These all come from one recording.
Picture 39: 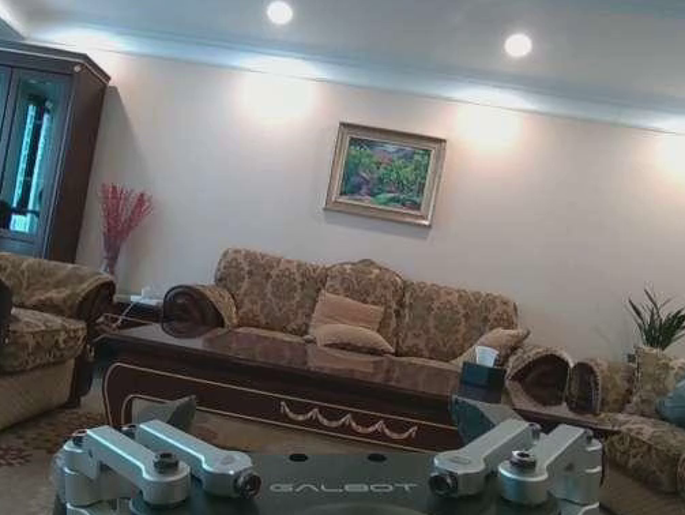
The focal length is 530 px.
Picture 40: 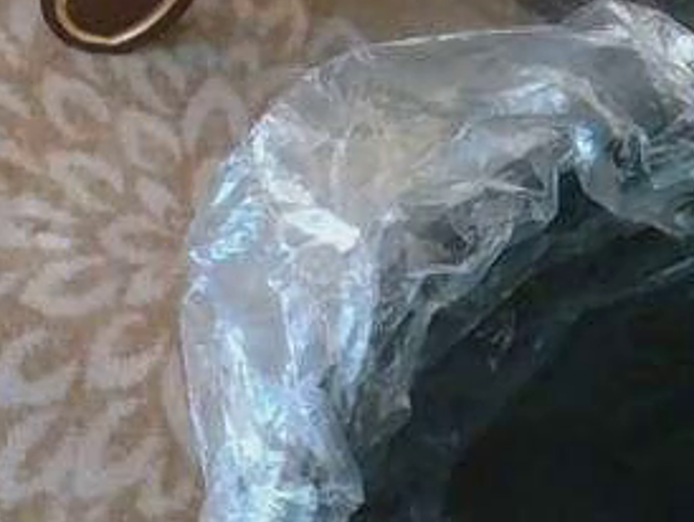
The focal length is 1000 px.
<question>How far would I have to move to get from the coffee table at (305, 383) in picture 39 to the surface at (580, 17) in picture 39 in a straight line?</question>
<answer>277 centimetres</answer>
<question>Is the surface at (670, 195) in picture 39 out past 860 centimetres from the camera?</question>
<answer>No</answer>
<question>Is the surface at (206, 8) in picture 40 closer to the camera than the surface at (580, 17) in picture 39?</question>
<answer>Yes</answer>
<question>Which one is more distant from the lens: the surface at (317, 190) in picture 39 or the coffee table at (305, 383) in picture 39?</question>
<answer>The surface at (317, 190) in picture 39</answer>
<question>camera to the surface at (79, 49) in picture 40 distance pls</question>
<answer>63 centimetres</answer>
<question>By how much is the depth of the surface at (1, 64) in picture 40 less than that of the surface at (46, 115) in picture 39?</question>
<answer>305 centimetres</answer>
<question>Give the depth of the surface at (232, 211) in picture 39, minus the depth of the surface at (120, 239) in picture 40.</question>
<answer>341 centimetres</answer>
